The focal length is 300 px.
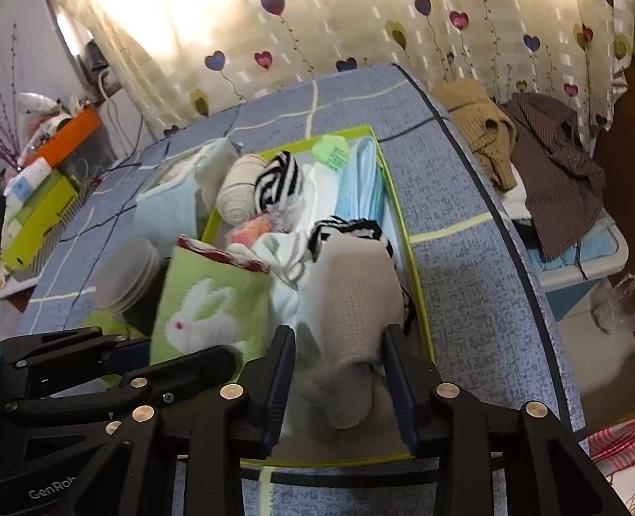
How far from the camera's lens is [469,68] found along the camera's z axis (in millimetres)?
559

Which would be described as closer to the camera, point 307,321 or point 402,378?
point 402,378

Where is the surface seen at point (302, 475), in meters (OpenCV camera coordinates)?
(-0.010, 0.116, 0.132)

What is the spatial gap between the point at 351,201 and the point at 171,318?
0.134 metres

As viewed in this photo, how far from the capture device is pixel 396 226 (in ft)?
0.632

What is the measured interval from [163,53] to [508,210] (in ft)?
2.724

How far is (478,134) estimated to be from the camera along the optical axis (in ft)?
1.336

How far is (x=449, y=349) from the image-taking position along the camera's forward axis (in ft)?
0.505

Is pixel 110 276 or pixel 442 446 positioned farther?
pixel 110 276

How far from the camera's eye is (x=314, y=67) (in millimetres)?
608

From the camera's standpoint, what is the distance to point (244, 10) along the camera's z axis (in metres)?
0.490

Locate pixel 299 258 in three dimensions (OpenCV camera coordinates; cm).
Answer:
(-1.2, 0.0, 19.3)

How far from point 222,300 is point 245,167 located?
0.568 feet

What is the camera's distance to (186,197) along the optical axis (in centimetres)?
24.1

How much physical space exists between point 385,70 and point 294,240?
452 millimetres

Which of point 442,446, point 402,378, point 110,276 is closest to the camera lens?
point 442,446

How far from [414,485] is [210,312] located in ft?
0.423

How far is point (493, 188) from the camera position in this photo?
0.697 feet

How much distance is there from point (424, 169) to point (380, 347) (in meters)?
0.198

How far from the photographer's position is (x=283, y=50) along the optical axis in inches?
22.64

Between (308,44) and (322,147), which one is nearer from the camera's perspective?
(322,147)

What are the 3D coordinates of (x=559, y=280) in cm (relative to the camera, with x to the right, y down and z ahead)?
(49.0, 4.6, 46.8)

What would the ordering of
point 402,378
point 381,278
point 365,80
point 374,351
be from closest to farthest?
point 402,378, point 374,351, point 381,278, point 365,80
